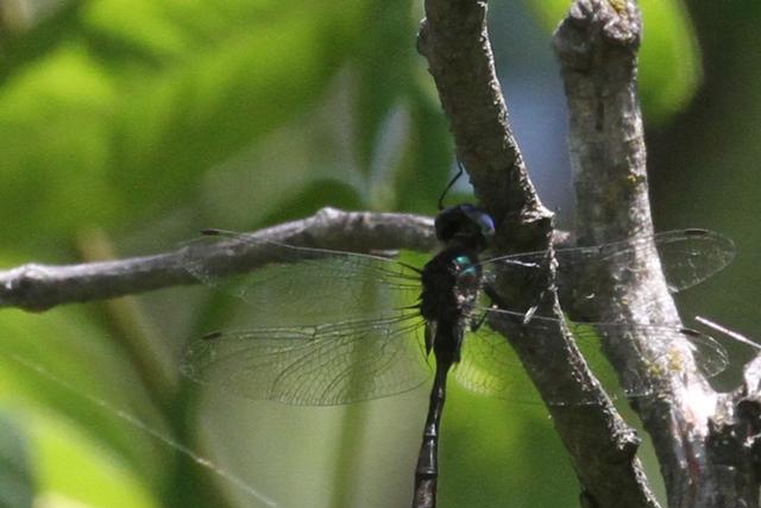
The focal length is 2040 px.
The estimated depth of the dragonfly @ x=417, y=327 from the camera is 10.4 inches.
